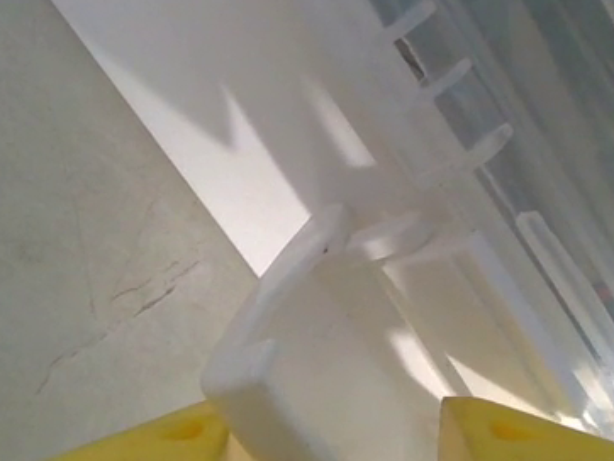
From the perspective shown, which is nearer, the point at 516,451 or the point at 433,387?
the point at 516,451

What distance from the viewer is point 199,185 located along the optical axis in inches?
5.60

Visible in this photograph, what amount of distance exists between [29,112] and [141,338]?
0.161 ft

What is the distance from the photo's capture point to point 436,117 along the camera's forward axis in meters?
0.086

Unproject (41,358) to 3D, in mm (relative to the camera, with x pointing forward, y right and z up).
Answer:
(124, -48, -23)

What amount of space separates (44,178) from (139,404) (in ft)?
0.155

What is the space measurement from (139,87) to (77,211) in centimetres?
2.8

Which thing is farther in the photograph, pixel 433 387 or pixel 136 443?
pixel 433 387

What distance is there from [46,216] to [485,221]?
0.083m

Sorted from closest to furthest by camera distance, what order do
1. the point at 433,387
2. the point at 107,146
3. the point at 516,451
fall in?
the point at 516,451, the point at 433,387, the point at 107,146

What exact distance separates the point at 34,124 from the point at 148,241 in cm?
3.2

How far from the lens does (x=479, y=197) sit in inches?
3.61

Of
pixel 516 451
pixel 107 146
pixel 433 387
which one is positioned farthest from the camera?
pixel 107 146

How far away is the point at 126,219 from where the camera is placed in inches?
5.43

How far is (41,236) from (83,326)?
19 mm

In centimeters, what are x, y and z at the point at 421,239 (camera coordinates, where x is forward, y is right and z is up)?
(10.0, 1.7, -0.1)

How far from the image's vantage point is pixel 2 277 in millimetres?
123

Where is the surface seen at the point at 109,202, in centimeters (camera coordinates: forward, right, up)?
(13.6, -4.0, 0.6)

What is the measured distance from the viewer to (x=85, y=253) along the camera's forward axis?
13.2 cm

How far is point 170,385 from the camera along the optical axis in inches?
5.40

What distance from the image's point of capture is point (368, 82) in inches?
3.37

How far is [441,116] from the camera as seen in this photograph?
3.40 inches
